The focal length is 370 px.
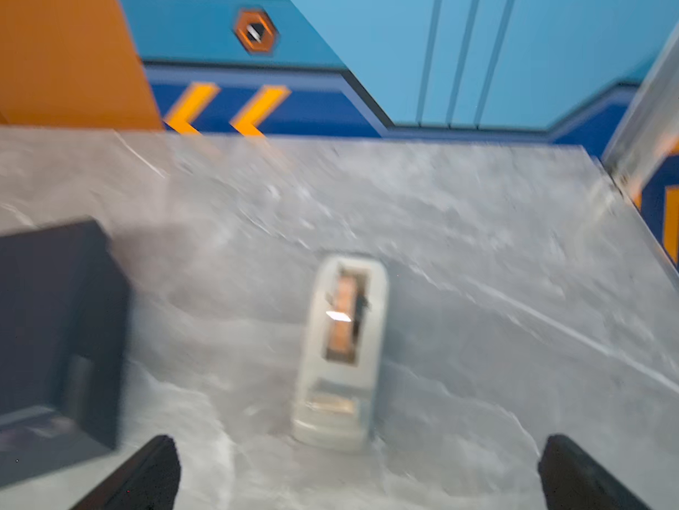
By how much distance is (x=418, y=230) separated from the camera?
14.53 inches

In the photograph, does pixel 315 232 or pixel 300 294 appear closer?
pixel 300 294

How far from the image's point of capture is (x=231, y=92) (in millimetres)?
445

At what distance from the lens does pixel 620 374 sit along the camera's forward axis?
0.278m

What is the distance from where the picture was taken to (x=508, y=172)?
426 millimetres

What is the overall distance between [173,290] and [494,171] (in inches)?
14.09

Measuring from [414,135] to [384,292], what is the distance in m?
0.267

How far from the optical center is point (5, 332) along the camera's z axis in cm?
21.9

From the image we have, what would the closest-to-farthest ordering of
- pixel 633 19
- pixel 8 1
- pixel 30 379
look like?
pixel 30 379 → pixel 633 19 → pixel 8 1

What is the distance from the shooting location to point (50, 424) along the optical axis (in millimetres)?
203

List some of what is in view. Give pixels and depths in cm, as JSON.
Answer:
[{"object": "small beige plastic tape dispenser", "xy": [341, 357], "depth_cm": 25.1}]

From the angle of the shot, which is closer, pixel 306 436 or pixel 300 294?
pixel 306 436

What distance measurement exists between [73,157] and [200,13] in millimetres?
211

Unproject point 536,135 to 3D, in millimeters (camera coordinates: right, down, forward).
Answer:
(252, -143, 458)

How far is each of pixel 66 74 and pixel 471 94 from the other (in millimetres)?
470

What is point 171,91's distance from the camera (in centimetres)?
44.8

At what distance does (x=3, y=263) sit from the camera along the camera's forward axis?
24.9 cm

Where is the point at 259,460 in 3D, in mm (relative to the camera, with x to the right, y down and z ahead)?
(-50, 123, 248)
